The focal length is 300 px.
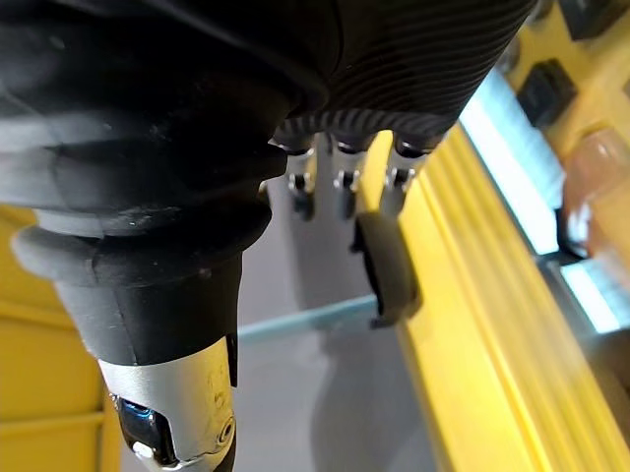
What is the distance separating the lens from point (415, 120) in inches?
3.72

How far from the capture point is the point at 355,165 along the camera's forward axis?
159 millimetres

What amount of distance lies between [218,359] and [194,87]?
6.1cm

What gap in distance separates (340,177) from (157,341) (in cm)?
13.1

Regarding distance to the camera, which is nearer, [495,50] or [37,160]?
[37,160]

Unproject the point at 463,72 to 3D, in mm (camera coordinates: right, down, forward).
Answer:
(38, -44, 75)

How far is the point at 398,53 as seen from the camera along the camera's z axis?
2.67 inches

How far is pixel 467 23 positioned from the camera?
2.51 inches

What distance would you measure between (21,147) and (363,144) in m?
0.120

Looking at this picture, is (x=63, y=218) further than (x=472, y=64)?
No

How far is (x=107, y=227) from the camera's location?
0.051m

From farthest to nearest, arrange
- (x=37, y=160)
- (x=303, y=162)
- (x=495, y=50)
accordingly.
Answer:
(x=303, y=162) > (x=495, y=50) > (x=37, y=160)

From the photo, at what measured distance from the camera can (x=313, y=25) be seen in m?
0.051

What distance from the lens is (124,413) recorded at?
0.073 metres

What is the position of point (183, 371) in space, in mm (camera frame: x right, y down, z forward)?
(-29, 29, 70)

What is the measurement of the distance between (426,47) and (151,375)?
9.6 centimetres

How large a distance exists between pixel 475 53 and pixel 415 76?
0.013 metres

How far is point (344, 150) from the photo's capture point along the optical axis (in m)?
0.148

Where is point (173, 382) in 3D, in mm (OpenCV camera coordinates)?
(-32, 31, 70)

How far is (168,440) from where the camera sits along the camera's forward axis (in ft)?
0.249

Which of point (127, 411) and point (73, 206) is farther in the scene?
point (127, 411)

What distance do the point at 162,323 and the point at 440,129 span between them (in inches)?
4.00

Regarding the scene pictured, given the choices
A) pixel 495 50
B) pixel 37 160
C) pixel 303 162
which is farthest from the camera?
pixel 303 162
